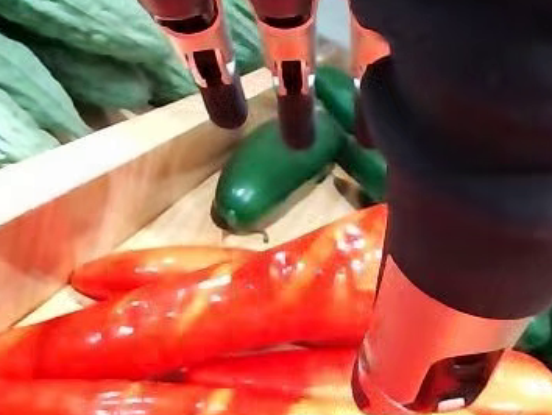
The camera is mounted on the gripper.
> Depth of the spot at pixel (31, 10) from the viewer, in m? Number only.
0.246
> Find the distance between the spot at pixel (284, 66) and the camera. [m] Number only.
0.162
> I'd like the distance from the camera to the spot at pixel (484, 5). [m] Number only.
0.049
> Checking: how far is the spot at pixel (309, 50) from my camera right now, in m? Number only.
0.156
> how far away is the spot at pixel (56, 0) from the camera in this shot
[m] Number only.
0.247
> How far into the scene is the spot at pixel (506, 280), counting from the camera, in m? Number only.
0.061
> In the actual world, the spot at pixel (506, 280) is how far from the spot at pixel (498, 75), in m? Number only.
0.028
> what is distance of the spot at pixel (498, 75) to the camera
[m] Number only.
0.048
